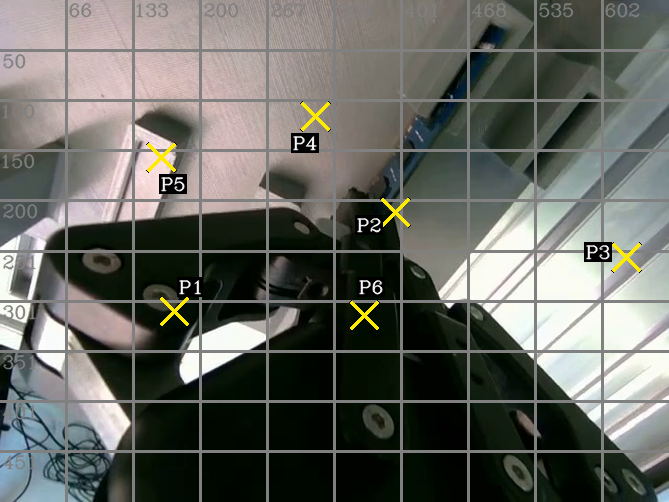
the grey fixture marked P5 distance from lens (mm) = 144
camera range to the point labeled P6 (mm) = 90
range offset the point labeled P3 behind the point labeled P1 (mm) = 104
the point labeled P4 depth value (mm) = 145
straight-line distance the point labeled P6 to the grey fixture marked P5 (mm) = 97
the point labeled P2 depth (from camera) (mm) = 163
